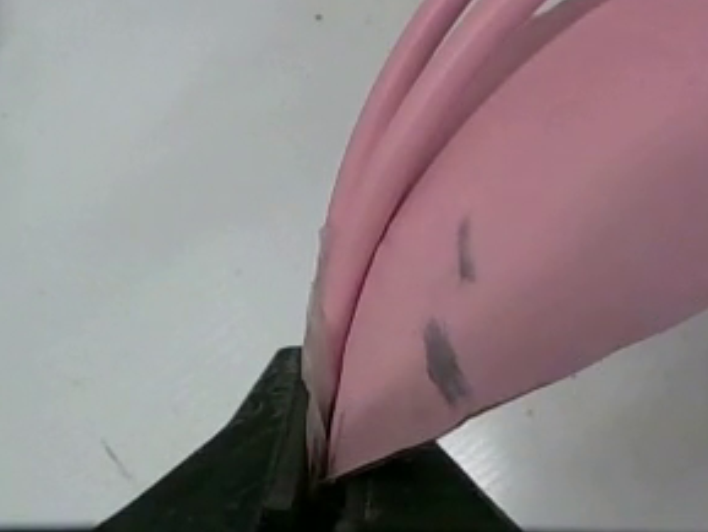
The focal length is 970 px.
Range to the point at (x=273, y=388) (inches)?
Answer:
4.8
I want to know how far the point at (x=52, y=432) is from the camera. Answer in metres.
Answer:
0.348
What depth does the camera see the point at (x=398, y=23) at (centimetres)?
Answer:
34.5
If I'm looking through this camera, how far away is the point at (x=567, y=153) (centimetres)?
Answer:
10.2
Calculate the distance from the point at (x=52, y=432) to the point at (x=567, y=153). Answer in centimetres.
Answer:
28.8
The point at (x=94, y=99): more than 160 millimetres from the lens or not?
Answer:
Yes
